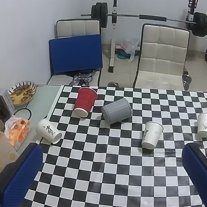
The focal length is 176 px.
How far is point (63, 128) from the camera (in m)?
0.667
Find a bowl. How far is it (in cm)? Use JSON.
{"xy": [22, 92], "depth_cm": 80.0}
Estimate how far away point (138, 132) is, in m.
0.660
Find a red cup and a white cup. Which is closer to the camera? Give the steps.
Red cup: at (85, 101), depth ≈ 69.5 cm
White cup: at (49, 130), depth ≈ 59.2 cm
Depths: 59.2 < 69.5
Closer to the camera: white cup
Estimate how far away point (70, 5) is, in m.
1.627
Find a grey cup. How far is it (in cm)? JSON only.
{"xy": [116, 110], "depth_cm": 65.3}
